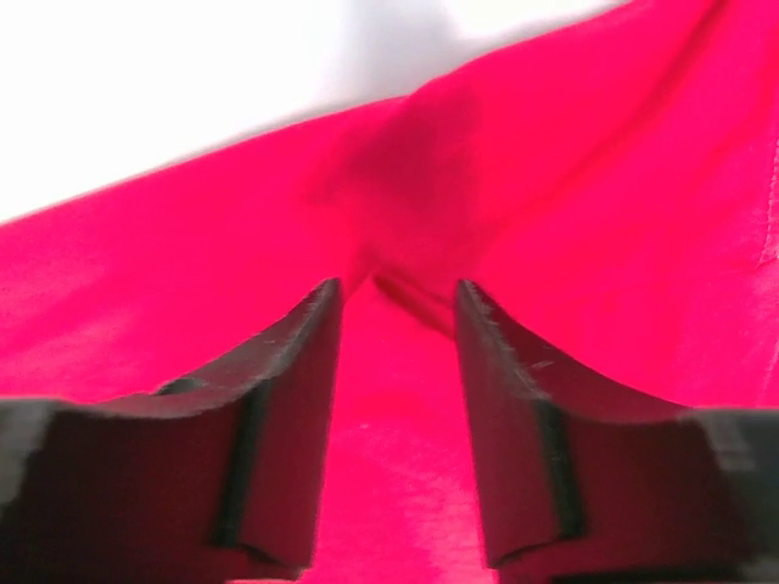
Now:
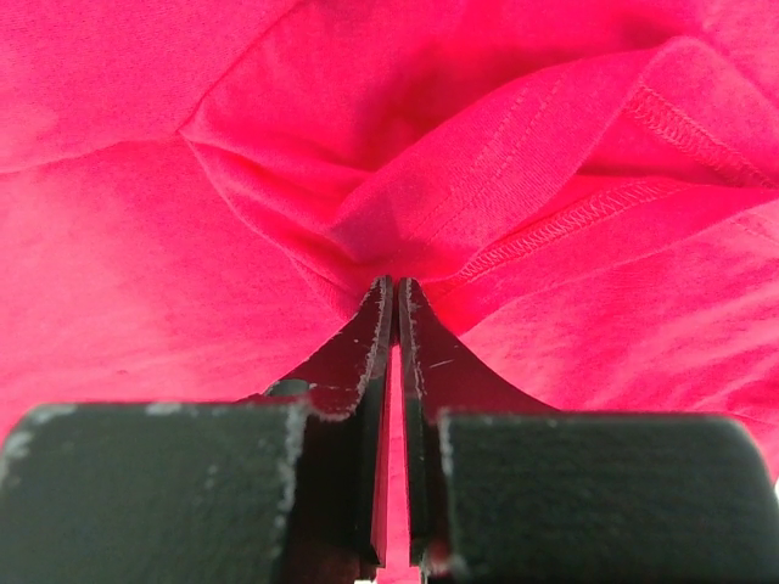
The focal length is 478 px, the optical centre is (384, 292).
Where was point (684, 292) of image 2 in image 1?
out of view
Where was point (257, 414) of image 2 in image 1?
on the gripper
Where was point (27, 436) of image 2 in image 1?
out of view
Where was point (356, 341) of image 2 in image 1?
on the gripper
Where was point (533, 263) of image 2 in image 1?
out of view
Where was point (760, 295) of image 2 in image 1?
out of view
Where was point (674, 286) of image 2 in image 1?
out of view
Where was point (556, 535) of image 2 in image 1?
on the gripper
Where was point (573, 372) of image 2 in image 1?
out of view
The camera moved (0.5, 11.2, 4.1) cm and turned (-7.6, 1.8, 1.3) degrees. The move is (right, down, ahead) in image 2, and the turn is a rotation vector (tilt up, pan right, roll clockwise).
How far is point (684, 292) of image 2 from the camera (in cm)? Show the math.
In image 1: out of view, so can't triangulate
Depth by eye ≈ 16.4 cm
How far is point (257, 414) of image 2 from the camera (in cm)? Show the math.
In image 1: it moves with the camera, so can't triangulate
Depth by eye ≈ 3.6 cm
